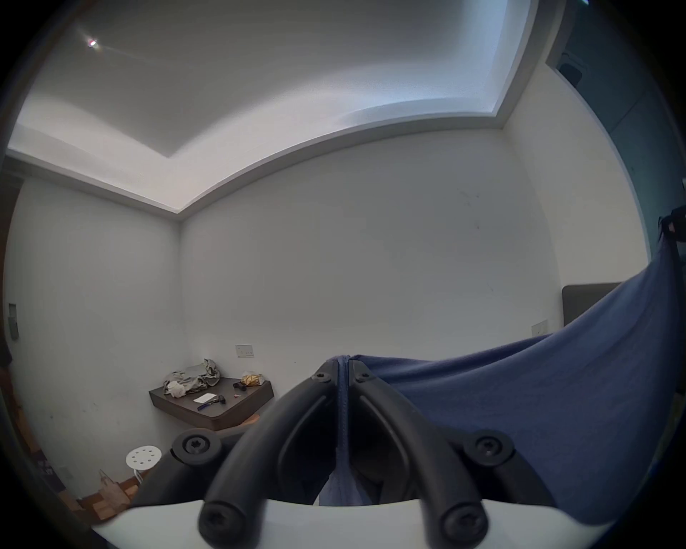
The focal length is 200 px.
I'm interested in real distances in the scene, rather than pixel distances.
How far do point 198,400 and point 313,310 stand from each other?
102.7cm

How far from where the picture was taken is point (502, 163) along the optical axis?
1.06 meters

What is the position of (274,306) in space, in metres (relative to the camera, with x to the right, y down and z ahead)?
(-0.480, 0.217, 1.365)

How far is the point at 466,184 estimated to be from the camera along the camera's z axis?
1130 millimetres

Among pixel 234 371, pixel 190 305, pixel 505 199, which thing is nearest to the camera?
pixel 505 199

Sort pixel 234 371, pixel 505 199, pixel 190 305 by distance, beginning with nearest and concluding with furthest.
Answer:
pixel 505 199 < pixel 234 371 < pixel 190 305

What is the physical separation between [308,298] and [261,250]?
520mm

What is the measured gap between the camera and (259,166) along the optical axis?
1332mm

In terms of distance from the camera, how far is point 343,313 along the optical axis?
1256 mm

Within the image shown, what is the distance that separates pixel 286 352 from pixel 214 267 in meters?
0.96

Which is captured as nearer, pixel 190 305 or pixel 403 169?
pixel 403 169

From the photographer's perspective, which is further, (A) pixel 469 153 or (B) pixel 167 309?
(B) pixel 167 309

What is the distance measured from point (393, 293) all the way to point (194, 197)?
190.7 centimetres

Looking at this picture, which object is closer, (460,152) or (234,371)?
(460,152)

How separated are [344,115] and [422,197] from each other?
900 millimetres

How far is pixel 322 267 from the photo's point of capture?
1.31m

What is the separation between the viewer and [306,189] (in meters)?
1.38

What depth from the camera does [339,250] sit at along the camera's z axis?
128.9cm

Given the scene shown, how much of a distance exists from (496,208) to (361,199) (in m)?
0.94

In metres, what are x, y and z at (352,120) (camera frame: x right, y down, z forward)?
(0.067, -1.176, 1.248)

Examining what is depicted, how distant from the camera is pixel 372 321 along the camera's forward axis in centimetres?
121.0

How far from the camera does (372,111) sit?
1220 mm

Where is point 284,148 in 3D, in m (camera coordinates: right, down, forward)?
(-0.439, -0.951, 1.290)
